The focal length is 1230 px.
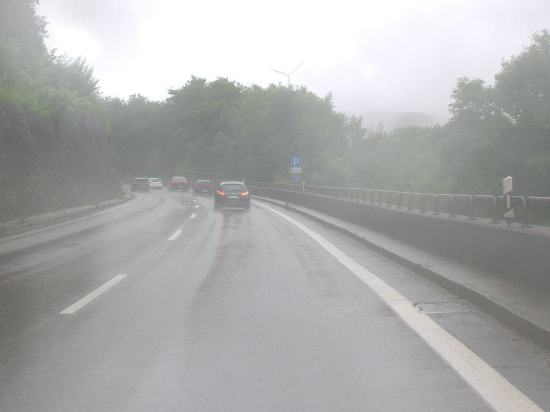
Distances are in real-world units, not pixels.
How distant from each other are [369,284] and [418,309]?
378cm

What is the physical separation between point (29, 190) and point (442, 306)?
1135 inches

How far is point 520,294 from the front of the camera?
14.7 meters

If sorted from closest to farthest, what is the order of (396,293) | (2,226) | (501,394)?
(501,394), (396,293), (2,226)

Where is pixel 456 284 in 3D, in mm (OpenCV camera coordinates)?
(2459, 1064, 16732)

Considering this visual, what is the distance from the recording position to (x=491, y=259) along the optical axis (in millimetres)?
16828

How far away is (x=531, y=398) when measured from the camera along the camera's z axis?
8.55m

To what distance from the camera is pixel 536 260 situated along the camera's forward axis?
1516cm

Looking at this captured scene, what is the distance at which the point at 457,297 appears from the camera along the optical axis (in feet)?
53.1

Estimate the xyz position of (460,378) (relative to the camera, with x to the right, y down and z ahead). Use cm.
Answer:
(145, 133, 958)

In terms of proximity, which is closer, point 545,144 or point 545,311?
point 545,311

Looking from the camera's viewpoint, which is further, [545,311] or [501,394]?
[545,311]

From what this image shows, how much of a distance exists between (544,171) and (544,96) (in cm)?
389

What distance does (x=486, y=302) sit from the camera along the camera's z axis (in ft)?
47.9

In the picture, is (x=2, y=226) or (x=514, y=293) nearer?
(x=514, y=293)

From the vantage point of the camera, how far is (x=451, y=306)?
14.9 meters

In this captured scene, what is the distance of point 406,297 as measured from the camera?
53.2 ft

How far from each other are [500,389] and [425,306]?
5.87 metres

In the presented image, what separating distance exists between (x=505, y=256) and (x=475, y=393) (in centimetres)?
830

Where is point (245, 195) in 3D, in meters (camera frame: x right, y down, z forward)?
(-1.48, -0.52, 60.94)

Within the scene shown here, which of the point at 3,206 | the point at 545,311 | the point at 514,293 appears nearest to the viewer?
the point at 545,311

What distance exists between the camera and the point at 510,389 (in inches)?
357

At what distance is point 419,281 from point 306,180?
54999 millimetres
